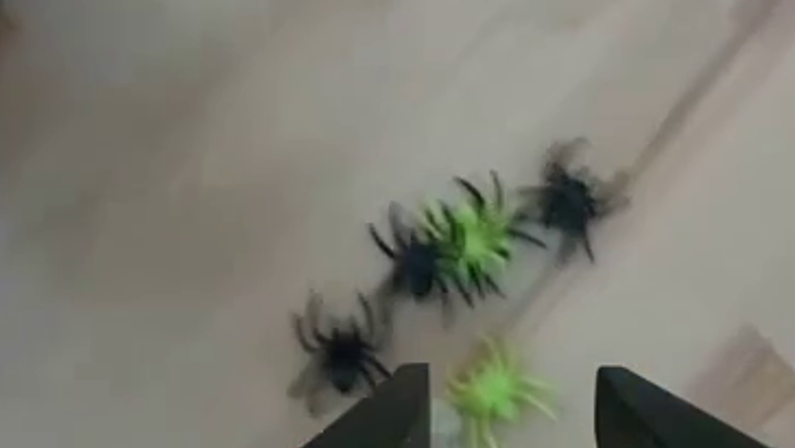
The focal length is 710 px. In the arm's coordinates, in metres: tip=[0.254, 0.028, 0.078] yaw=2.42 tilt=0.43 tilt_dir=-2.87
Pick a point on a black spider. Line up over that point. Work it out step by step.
Black spider: pixel (346, 346)
Going straight down, the gripper lands at: (415, 348)
Gap right in the picture ≈ -0.020 m
Gap up in the picture ≈ 0.001 m
Picture right, in the arm's axes = (cos(yaw), sin(yaw)) = (cos(2.42), sin(2.42)) = (-0.751, 0.661)
Picture up, in the arm's axes = (-sin(yaw), cos(yaw)) = (-0.661, -0.751)
Move = gap right × picture right + gap up × picture up = -0.020 × (-0.751, 0.661) + 0.001 × (-0.661, -0.751) = (0.014, -0.014) m
Goal = tip + move = (0.254, 0.028) + (0.014, -0.014) = (0.268, 0.014) m
Distance to move = √(0.014² + (-0.014)²) = 0.01980 m
Lined up already (within 0.02 m)? 0.01980 < 0.02, so yes
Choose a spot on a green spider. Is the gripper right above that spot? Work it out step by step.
Green spider: pixel (496, 390)
Going straight down, the gripper lands at: (415, 348)
Gap right in the picture ≈ 0.023 m
Gap up in the picture ≈ -0.012 m
Picture right, in the arm's axes = (cos(yaw), sin(yaw)) = (cos(2.42), sin(2.42)) = (-0.751, 0.661)
Picture up, in the arm's axes = (-sin(yaw), cos(yaw)) = (-0.661, -0.751)
Move = gap right × picture right + gap up × picture up = 0.023 × (-0.751, 0.661) + (-0.012) × (-0.661, -0.751) = (-0.009, 0.024) m
Goal = tip + move = (0.254, 0.028) + (-0.009, 0.024) = (0.245, 0.052) m
Distance to move = √((-0.009)² + 0.024²) = 0.026 m
Lined up (within 0.02 m)? 0.026 ≥ 0.02, so no
